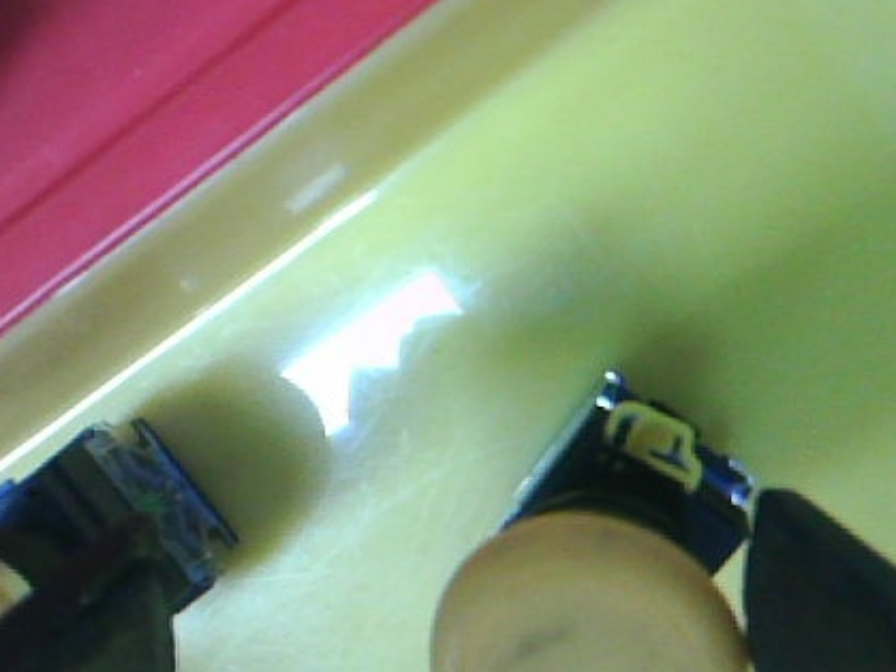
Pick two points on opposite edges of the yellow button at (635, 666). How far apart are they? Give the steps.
Actual size ≈ 3.5 cm
Endpoints: (433, 666), (745, 666)
Size in the image = 745 − 433 = 312 px
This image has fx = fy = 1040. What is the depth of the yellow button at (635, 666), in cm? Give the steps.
Depth = focal length × actual size / size in the image = 1040 × 3.5 / 312 = 11.7 cm
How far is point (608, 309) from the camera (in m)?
0.20
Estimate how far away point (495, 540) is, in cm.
12.3
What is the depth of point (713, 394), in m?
0.20
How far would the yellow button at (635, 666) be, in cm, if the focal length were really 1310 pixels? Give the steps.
Depth = focal length × actual size / size in the image = 1310 × 3.5 / 312 = 14.7 cm
